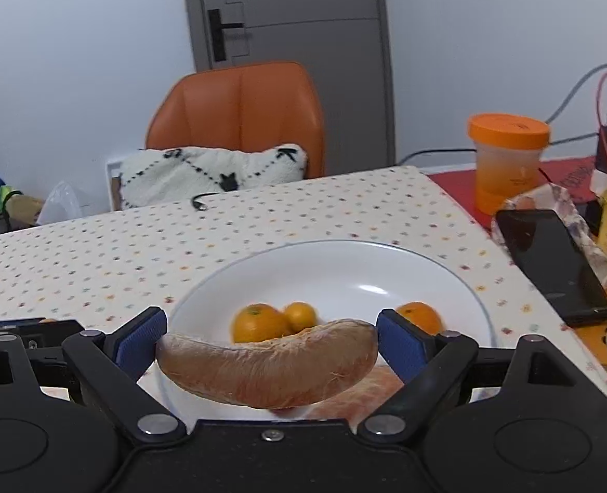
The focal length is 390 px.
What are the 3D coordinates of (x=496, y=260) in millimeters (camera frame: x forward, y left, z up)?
(319, -174, -15)

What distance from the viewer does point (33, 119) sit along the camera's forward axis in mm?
1443

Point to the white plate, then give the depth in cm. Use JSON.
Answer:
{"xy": [314, 266], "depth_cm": 31.3}

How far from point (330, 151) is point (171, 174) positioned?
1.079 meters

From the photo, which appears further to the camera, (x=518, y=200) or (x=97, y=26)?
(x=97, y=26)

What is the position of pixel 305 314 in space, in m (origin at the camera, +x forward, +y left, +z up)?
(0.264, -0.002, -0.046)

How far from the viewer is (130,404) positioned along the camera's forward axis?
0.200ft

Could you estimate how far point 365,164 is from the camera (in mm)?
1861

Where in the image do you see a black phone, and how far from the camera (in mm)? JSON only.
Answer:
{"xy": [548, 266], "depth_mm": 293}

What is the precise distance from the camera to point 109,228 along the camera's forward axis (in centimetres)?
48.2

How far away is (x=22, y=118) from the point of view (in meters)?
1.425

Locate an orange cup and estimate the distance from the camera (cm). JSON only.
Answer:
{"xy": [506, 168], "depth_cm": 38.1}

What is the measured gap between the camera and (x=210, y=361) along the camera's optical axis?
11.6 cm

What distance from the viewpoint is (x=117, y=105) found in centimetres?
151.6

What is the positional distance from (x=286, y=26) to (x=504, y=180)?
4.709 ft

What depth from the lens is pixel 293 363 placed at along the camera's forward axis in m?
0.118

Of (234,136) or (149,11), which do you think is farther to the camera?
(149,11)

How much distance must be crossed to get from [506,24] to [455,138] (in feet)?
1.622

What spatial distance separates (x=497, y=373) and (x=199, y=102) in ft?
3.258

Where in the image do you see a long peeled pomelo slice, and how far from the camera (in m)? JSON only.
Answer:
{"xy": [269, 370], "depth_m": 0.116}

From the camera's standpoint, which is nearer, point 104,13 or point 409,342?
point 409,342
